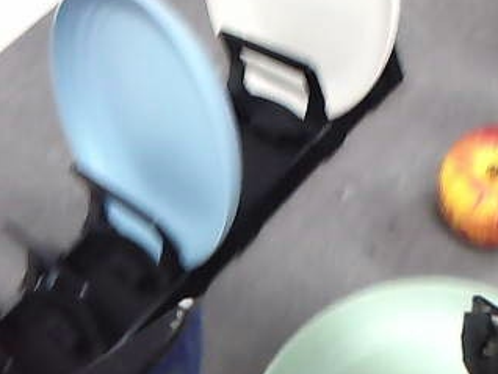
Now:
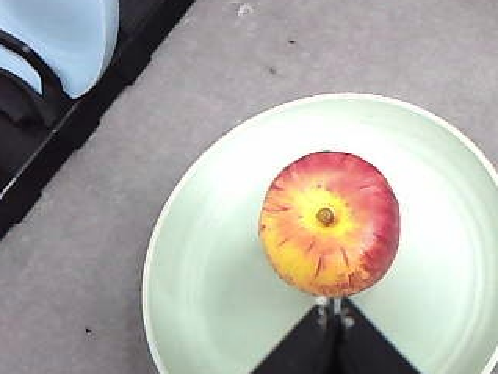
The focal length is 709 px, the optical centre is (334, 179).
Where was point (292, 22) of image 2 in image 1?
[393, 207]
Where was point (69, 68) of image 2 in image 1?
[187, 241]
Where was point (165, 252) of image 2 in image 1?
out of view
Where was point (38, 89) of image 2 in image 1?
[156, 257]
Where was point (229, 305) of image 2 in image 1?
out of view
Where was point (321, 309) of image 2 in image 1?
on the gripper
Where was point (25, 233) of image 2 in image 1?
out of view
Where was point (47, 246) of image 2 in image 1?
out of view
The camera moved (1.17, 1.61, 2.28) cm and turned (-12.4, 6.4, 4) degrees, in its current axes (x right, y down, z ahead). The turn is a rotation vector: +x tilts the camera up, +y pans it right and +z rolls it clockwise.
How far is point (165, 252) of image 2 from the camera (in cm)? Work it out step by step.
In image 1: out of view, so can't triangulate
Depth by eye ≈ 40.1 cm
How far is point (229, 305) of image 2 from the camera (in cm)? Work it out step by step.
In image 1: out of view, so can't triangulate
Depth by eye ≈ 39.4 cm
